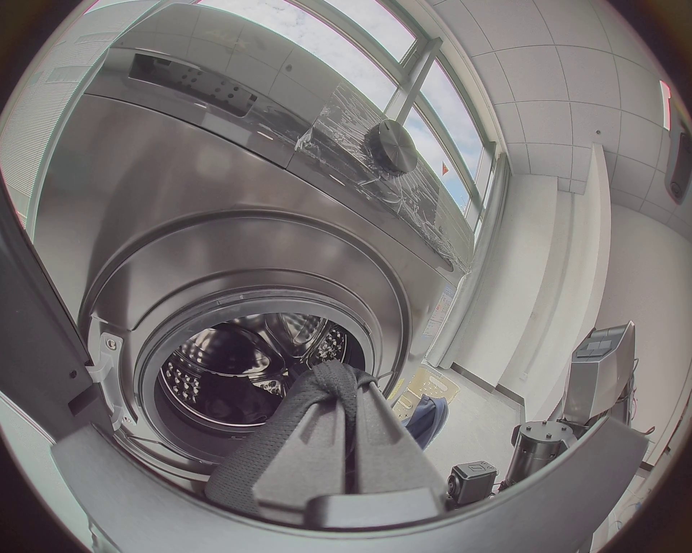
Query: How far away does the spot at pixel (x=242, y=257) sit from the point where this was shot? A rough figure will do.
Result: approximately 14 centimetres
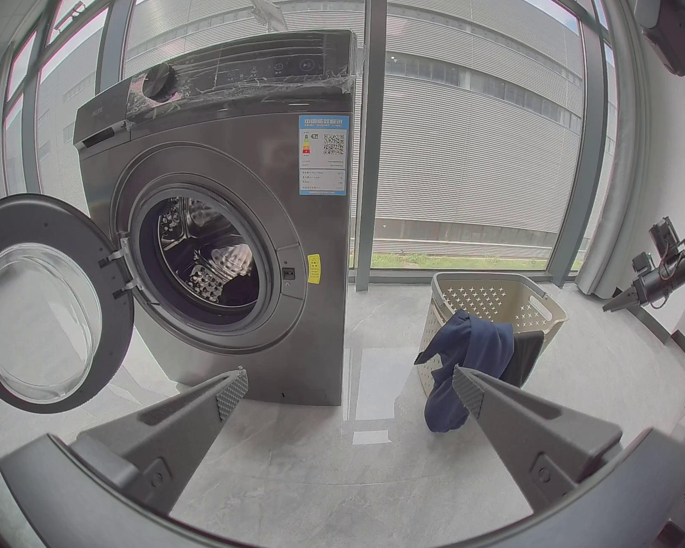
Query: How far away does the spot at pixel (x=286, y=100) sit from the point where this was shot? A rough figure will do.
Result: approximately 23 centimetres
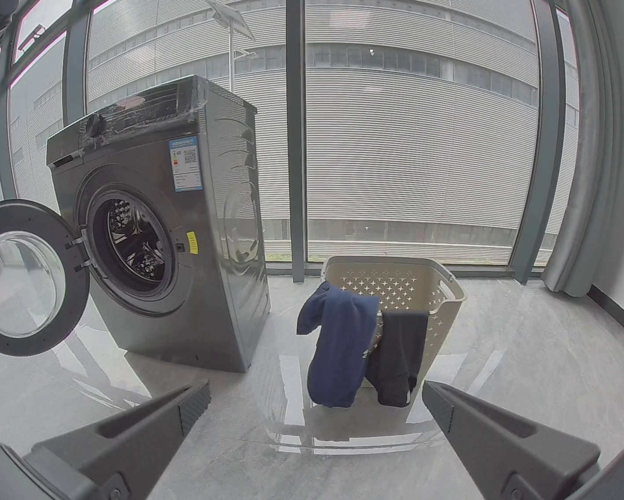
Query: How far away does the spot at pixel (x=506, y=288) sit from the point where this was shot? A rough figure will do.
Result: approximately 117 centimetres
